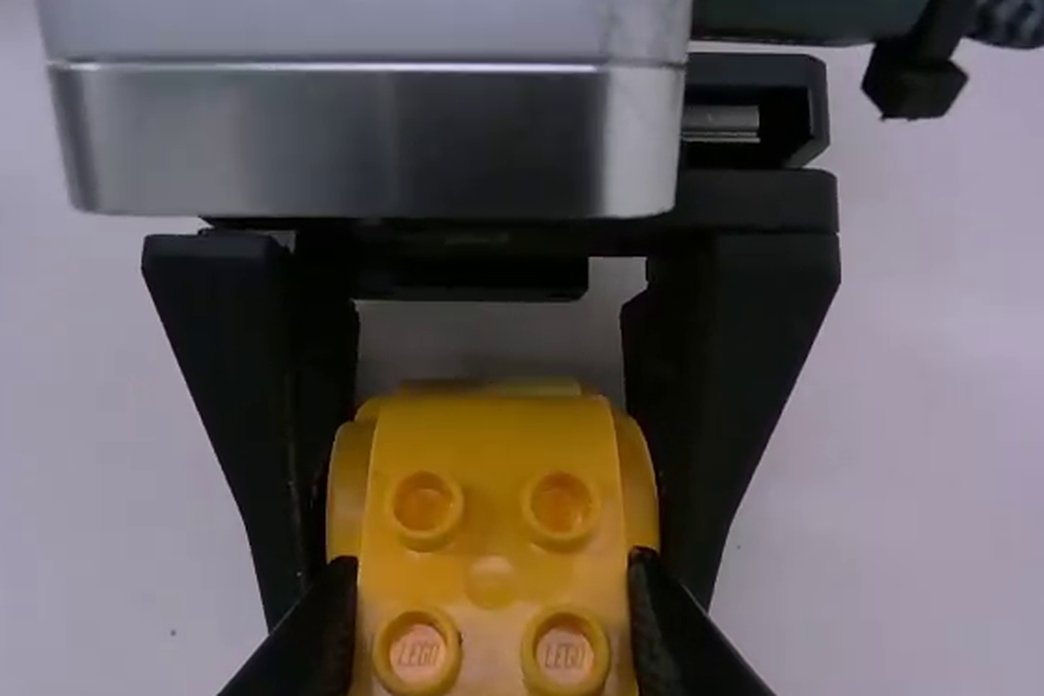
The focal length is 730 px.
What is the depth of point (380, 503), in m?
0.092
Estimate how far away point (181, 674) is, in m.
0.133
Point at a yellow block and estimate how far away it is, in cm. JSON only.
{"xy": [490, 507], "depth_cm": 9.3}
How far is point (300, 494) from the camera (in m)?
0.114
